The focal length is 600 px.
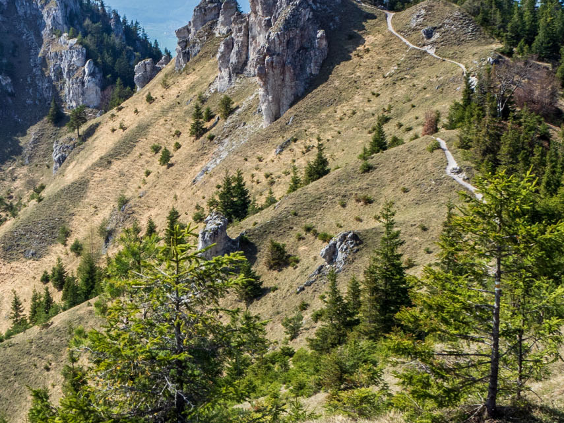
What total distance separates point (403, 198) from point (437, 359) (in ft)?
120

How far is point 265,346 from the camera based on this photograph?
15446 mm

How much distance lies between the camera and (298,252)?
5610cm

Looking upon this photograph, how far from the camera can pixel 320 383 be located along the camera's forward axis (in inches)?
1274

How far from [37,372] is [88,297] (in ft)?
45.8

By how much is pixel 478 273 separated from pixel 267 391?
1934 centimetres

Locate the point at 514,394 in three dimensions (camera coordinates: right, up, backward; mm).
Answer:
(6311, -5086, -18284)

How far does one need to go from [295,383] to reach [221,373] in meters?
19.5

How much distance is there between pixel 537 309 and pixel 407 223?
109 feet

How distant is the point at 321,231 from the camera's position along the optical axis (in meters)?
56.5

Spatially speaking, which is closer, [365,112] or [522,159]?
[522,159]

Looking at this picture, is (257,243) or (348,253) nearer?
(348,253)

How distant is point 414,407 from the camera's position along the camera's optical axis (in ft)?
60.1

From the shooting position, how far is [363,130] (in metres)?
76.4

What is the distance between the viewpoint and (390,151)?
6363 centimetres

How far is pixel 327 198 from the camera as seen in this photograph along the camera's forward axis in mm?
60220

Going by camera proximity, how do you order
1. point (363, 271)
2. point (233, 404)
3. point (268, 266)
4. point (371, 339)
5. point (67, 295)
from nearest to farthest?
point (233, 404) → point (371, 339) → point (363, 271) → point (268, 266) → point (67, 295)

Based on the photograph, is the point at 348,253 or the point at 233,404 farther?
the point at 348,253

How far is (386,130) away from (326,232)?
2266 centimetres

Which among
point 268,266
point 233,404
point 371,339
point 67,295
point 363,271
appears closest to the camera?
point 233,404

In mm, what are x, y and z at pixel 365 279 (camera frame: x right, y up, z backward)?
(4974, -4198, -39108)

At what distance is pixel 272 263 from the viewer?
55.7 m

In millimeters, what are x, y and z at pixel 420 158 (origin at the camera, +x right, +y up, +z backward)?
(12787, 5111, -59958)
